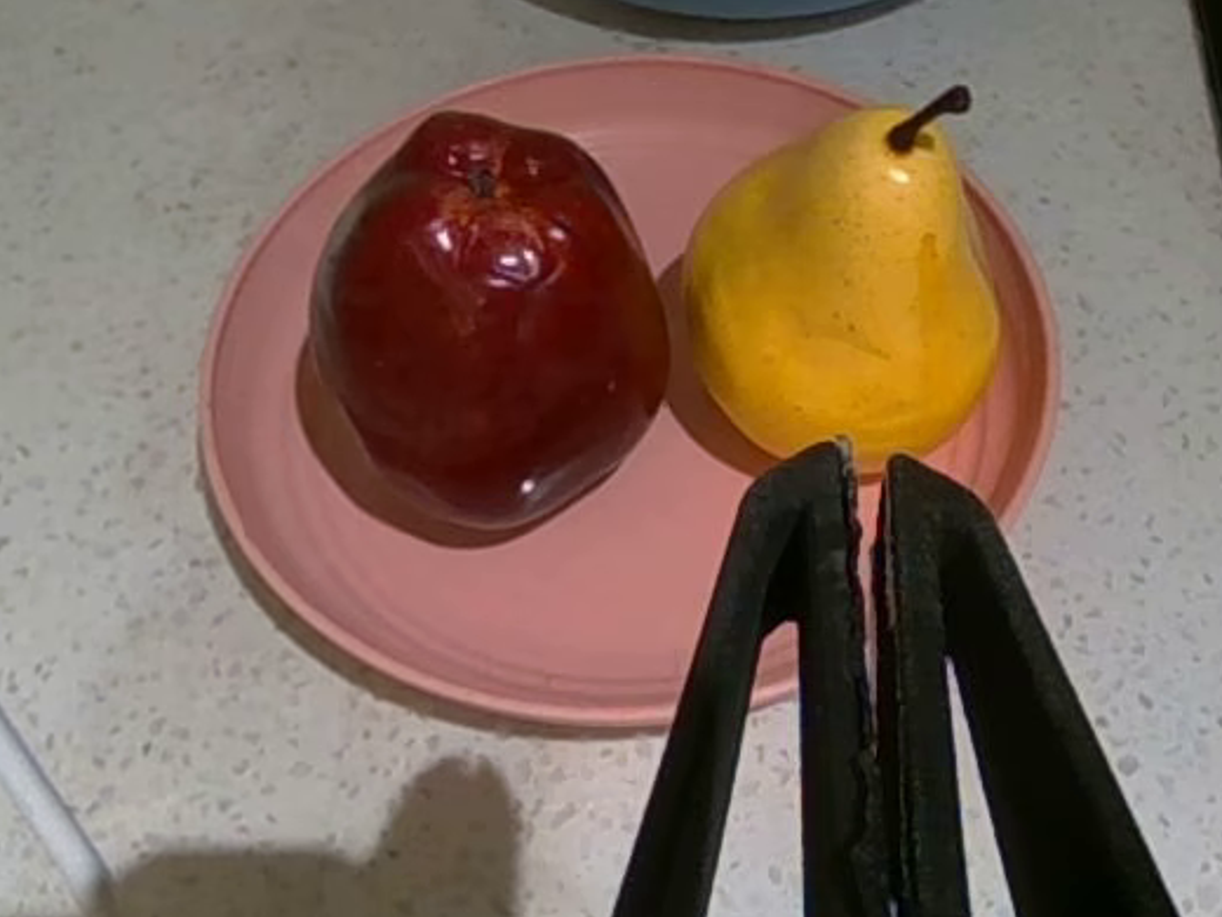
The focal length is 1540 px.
[request] Does the pear fall inside the left half of the frame?
[reply] no
[request] To slide the pear away from the centre of the photo, which side of it should I push, left or right?
[reply] left
